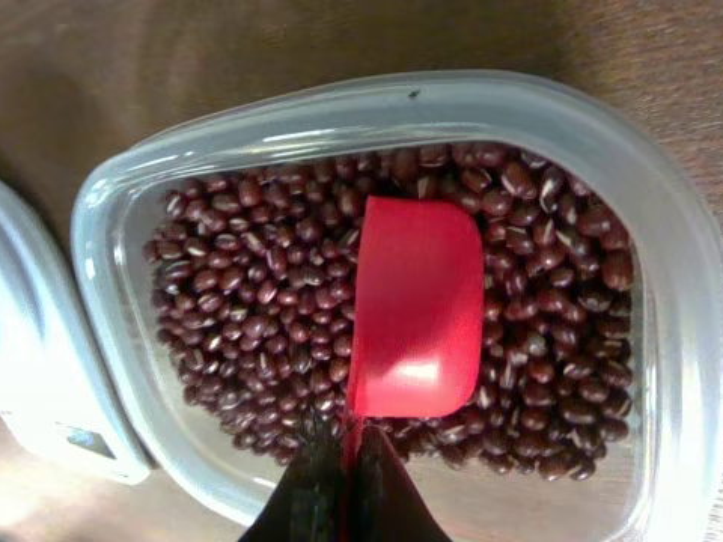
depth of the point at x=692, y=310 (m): 0.075
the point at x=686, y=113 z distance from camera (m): 0.125
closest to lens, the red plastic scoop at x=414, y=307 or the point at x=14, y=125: red plastic scoop at x=414, y=307
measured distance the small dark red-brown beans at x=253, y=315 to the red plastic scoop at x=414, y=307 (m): 0.057
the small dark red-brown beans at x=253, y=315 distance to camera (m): 0.145
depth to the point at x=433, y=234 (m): 0.111
